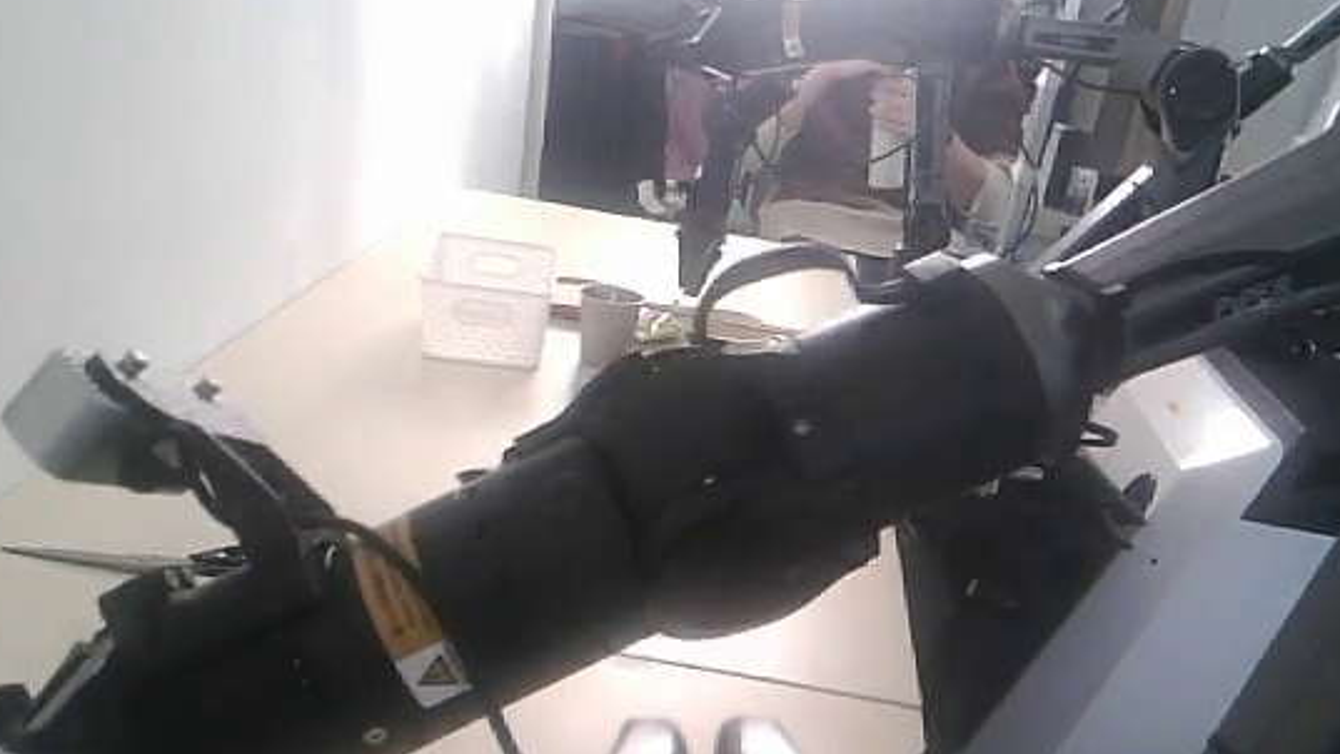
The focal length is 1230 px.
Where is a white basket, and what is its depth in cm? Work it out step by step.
Pixel: (485, 290)
Opposite edges: (423, 294), (549, 310)
Size in pixels = sqrt((549 - 423)^2 + (310 - 294)^2) = 127 px
Real size: about 12.3 cm
Depth = focal length * real size / size in pixels = 1230 * 12.3 / 127 = 119.1 cm
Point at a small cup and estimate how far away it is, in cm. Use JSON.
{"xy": [607, 323], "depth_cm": 127.5}
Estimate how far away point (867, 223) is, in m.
2.12
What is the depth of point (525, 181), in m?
2.22
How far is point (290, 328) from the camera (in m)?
1.22
